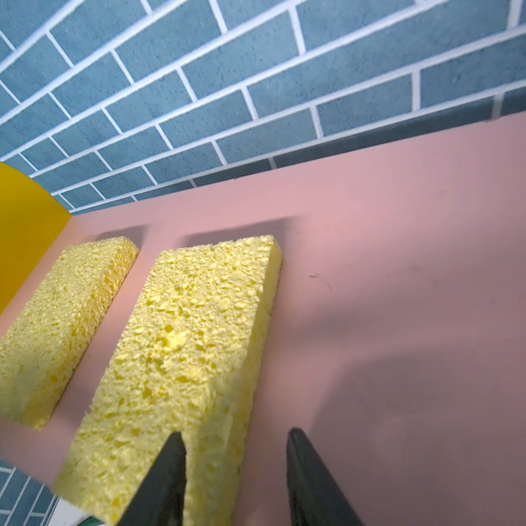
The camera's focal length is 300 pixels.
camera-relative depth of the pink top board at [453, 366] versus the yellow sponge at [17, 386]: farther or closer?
closer
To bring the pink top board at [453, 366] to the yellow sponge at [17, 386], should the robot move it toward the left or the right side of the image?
left
